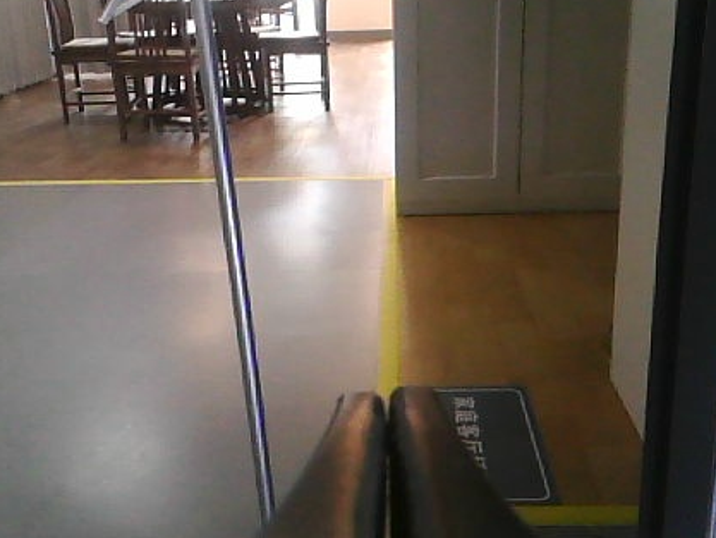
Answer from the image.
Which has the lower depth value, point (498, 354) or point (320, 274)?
point (498, 354)
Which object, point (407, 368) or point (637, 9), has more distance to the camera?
point (407, 368)
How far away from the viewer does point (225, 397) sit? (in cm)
213
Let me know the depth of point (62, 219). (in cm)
358
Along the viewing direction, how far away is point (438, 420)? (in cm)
11
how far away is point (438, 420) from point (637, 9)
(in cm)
191
